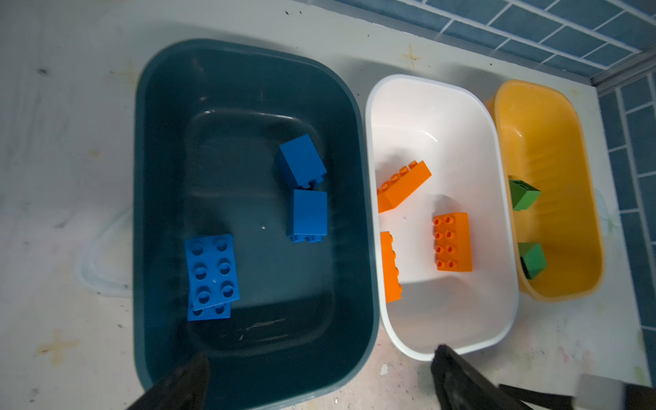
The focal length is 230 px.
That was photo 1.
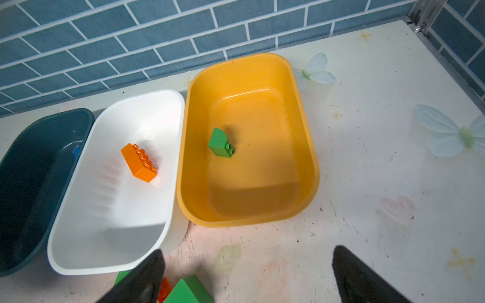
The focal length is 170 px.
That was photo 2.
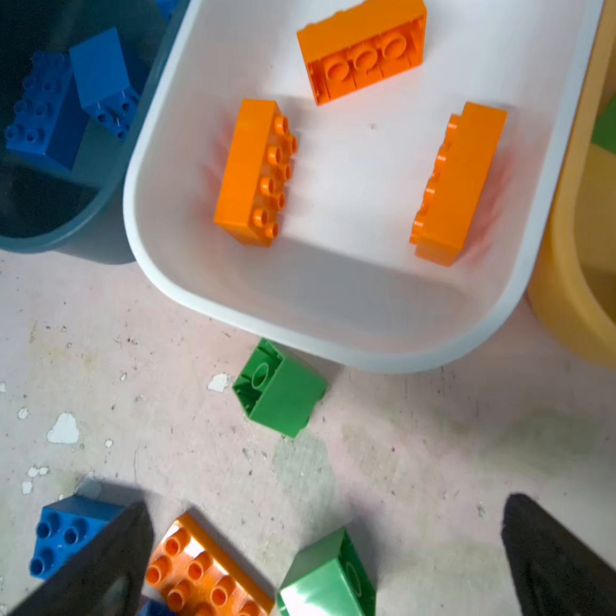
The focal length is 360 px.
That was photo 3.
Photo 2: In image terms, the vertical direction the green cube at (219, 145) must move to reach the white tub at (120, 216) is down.
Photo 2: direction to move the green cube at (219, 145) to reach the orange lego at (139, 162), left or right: left
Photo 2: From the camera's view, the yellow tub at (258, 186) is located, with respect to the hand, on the right.
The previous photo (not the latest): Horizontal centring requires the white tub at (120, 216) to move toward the right.
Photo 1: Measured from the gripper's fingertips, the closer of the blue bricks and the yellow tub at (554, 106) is the blue bricks.
